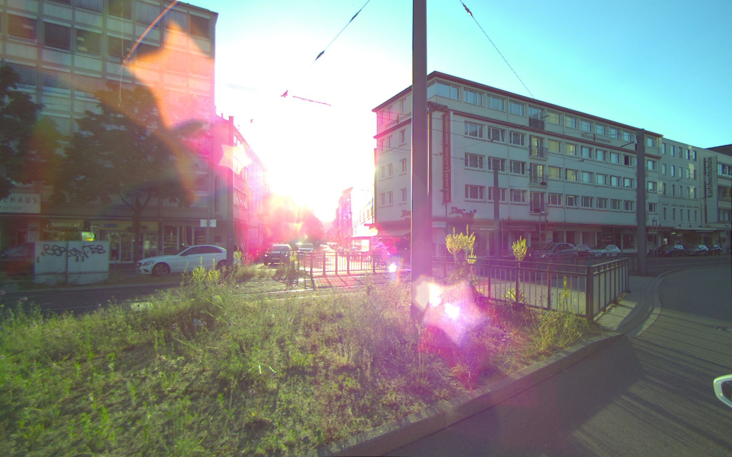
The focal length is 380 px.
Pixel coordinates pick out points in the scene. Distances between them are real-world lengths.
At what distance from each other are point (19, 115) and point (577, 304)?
27.5m

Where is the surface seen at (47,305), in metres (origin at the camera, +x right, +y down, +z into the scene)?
(-6.92, 1.53, 8.09)

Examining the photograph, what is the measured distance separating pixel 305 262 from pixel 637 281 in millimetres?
12502

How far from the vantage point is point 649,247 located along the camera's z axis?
4404 cm

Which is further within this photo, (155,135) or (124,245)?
(124,245)

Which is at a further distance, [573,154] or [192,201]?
[573,154]

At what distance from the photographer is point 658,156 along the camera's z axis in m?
53.1

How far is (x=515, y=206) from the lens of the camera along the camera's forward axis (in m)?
37.9

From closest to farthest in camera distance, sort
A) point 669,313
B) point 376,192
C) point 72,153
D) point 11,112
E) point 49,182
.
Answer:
point 669,313 < point 11,112 < point 72,153 < point 49,182 < point 376,192

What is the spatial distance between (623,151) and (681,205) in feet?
56.3

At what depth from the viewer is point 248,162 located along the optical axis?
153 ft

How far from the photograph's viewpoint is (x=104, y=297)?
9046 millimetres

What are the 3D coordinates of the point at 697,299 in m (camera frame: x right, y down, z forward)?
(7.56, 1.52, 8.62)

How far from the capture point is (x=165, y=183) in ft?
74.4

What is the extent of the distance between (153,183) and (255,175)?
29303 mm

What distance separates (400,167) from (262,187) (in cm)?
3382

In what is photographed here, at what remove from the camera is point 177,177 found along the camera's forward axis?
2276 cm

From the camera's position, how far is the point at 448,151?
31.9m

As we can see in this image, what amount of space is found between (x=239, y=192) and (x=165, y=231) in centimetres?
959

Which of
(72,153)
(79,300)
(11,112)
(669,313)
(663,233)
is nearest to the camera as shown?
(669,313)

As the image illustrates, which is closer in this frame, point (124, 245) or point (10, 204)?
point (10, 204)

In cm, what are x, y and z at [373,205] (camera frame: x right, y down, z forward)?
(58, -278, 4208)

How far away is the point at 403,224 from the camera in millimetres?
35101
